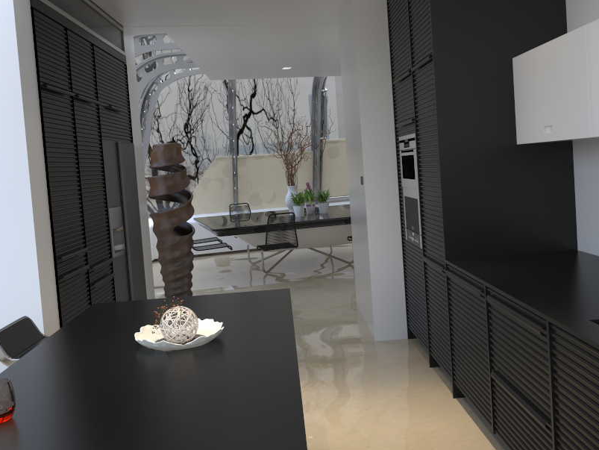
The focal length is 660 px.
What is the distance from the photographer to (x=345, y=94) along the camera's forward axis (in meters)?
6.50

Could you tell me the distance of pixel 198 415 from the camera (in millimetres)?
1746

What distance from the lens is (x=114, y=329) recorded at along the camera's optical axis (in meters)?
2.80

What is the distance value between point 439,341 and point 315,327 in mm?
1876

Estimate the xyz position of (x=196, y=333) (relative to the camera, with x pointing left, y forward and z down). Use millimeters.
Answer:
(404, 2617, 427)

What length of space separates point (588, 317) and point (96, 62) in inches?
166

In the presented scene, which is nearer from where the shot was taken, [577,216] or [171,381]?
[171,381]

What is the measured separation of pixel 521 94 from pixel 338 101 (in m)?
8.50

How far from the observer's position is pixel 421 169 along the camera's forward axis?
14.8ft

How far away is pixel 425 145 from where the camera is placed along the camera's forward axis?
4309mm

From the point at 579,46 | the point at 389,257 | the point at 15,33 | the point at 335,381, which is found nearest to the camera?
the point at 579,46

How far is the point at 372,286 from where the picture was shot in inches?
214

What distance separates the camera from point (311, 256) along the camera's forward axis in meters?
10.8

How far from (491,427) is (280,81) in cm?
891

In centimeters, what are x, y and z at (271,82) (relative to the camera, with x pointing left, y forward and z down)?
(50, 1160, -251)

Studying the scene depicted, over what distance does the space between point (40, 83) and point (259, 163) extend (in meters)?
8.09

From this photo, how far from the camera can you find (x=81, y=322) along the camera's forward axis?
117 inches

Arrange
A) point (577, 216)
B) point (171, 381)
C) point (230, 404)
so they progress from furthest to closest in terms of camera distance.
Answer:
point (577, 216)
point (171, 381)
point (230, 404)

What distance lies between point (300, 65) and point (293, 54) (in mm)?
938

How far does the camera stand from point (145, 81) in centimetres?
970

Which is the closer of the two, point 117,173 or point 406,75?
point 406,75

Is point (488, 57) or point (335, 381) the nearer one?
point (488, 57)

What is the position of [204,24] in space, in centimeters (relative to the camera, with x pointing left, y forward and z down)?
(91, 630, -193)
